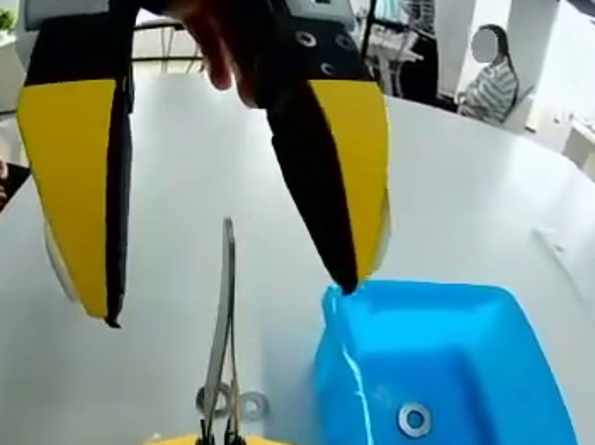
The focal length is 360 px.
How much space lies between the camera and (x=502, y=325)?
18.1cm

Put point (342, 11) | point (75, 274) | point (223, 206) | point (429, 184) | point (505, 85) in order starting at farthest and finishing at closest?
point (505, 85) > point (429, 184) > point (223, 206) > point (342, 11) > point (75, 274)

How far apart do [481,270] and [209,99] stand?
440 mm

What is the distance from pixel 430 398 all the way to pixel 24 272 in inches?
10.63

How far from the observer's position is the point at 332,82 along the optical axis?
81 mm

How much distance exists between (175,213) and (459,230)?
10.42 inches

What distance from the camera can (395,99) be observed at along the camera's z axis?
2.358 ft

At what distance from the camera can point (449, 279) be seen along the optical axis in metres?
0.267

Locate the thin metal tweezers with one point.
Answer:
[223,308]

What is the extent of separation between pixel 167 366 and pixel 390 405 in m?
0.119

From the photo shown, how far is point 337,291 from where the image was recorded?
0.158 meters

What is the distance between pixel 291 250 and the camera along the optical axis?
0.257 metres

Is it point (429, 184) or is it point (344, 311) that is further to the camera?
point (429, 184)

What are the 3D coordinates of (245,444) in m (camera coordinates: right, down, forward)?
(-0.013, 0.067, 0.093)

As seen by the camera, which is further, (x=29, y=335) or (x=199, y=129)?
(x=199, y=129)

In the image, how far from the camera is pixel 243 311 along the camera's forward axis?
0.667 feet

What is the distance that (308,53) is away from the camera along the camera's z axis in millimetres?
82

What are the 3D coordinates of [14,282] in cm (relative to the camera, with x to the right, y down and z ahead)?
(-18.5, 3.4, 18.1)
